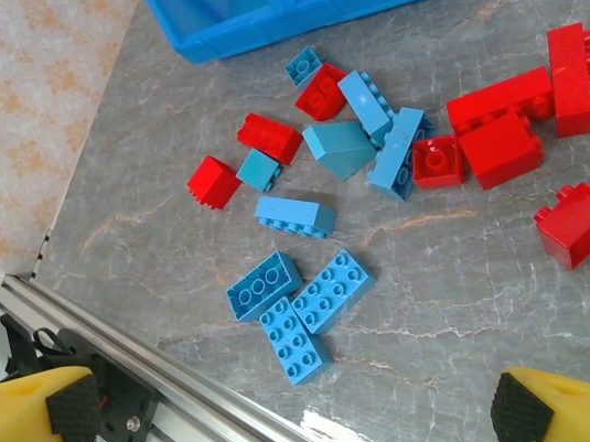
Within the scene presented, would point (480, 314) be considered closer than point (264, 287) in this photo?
Yes

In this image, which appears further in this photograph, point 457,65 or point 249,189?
point 249,189

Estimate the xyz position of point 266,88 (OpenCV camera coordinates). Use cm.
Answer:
(-3.1, -14.1, 46.0)

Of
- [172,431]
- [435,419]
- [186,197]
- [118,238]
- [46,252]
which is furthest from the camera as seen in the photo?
[46,252]

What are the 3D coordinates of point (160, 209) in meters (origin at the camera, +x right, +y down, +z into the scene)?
(-0.157, -0.013, 0.503)

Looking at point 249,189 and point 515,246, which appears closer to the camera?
point 515,246

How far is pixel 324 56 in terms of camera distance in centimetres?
42.7

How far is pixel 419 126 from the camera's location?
32.1cm

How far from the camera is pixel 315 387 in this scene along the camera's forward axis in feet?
1.10

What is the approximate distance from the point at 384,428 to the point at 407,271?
11.2 cm

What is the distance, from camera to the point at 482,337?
282mm

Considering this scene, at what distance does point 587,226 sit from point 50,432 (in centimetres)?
24.1

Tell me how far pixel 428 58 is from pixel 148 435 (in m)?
0.44

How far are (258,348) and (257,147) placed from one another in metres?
0.19

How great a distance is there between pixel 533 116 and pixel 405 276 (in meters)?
0.14

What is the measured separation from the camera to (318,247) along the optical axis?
0.37m

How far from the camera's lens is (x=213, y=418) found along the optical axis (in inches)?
15.12

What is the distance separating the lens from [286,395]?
1.145 ft

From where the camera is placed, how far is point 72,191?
628mm

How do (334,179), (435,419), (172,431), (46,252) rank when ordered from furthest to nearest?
(46,252) → (172,431) → (334,179) → (435,419)

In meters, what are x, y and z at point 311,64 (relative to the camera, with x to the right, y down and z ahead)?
(0.016, -0.149, 0.410)

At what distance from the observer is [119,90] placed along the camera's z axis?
2.070 feet

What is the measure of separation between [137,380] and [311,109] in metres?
0.32
